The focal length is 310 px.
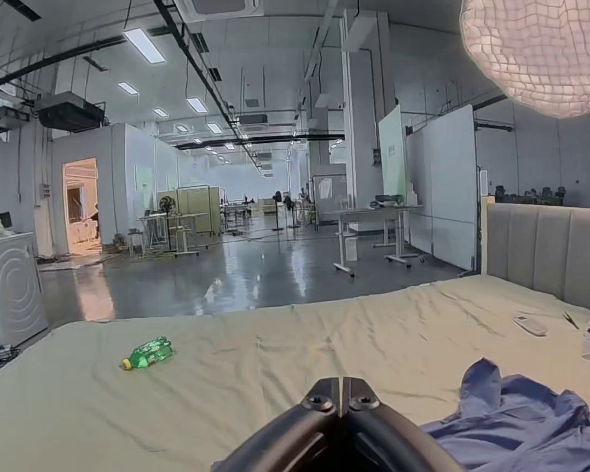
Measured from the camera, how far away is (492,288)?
3.668ft

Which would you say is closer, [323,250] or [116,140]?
[323,250]

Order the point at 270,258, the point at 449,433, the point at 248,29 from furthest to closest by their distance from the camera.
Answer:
the point at 248,29 → the point at 270,258 → the point at 449,433

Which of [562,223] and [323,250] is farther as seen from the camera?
[323,250]

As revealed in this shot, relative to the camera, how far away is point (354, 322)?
1.003 m

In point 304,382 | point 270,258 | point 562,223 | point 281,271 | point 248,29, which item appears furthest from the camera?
point 248,29

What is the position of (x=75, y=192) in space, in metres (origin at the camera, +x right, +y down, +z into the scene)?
(-5.456, -1.087, 6.527)

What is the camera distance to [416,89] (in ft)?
23.200

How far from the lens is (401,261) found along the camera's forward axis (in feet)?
12.210

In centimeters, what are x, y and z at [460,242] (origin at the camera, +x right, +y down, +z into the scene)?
(180.4, 6.6, 309.9)

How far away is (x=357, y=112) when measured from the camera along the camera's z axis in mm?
6128

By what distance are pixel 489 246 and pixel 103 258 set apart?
6.681 meters

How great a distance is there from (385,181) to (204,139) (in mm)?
5170

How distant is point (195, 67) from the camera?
5.430 m

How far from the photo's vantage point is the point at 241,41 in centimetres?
671.9

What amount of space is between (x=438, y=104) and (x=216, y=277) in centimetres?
704.7

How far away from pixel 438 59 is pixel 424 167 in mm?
5237

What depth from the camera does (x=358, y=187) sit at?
6254 millimetres

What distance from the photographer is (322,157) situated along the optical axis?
761.0cm

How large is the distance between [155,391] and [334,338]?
1.707 ft

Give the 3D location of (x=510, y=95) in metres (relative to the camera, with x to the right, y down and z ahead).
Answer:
(1.028, -0.707, 1.176)

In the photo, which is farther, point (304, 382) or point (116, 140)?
point (116, 140)

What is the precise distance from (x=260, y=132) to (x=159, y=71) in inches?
120.25
